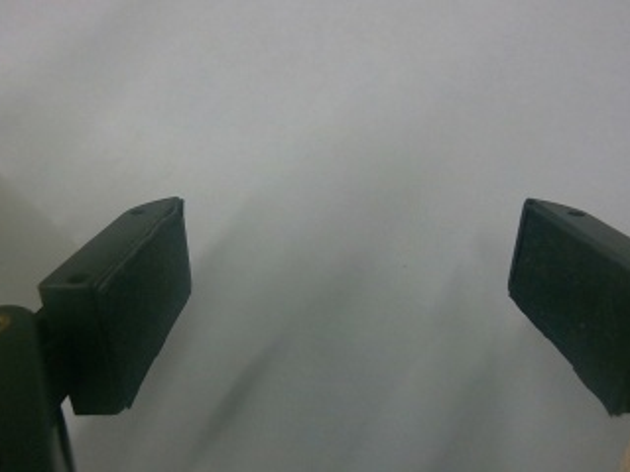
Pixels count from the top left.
- farther from viewpoint point x=422, y=109 vs point x=142, y=370: point x=422, y=109
- Euclidean distance point x=367, y=40 to point x=422, y=109: 0.05 m
- depth to point x=619, y=380: 0.07 m
